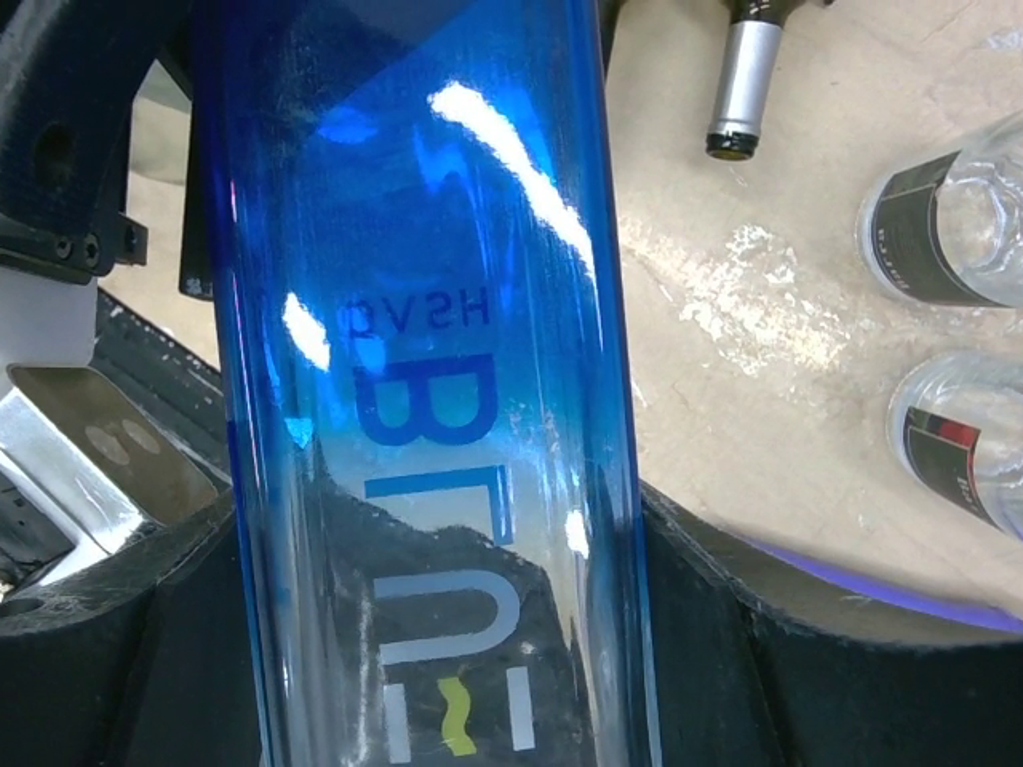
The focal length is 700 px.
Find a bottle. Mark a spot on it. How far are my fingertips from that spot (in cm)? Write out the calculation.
Where the fingertips would meet: at (446, 516), depth ≈ 14.8 cm
Bottle: at (991, 224), depth ≈ 30.4 cm
Ahead = object depth - fingertip depth = 30.4 - 14.8 = 15.6 cm
Right of the fingertips ≈ 24.0 cm
Down from the fingertips ≈ -10.1 cm
Straight-line distance = sqrt(ahead^2 + right^2 + down^2) = sqrt(15.6^2 + 24.0^2 + (-10.1)^2) = 30.4 cm
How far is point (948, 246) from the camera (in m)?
0.324
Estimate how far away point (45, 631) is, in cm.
5.8
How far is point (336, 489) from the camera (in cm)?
10.3
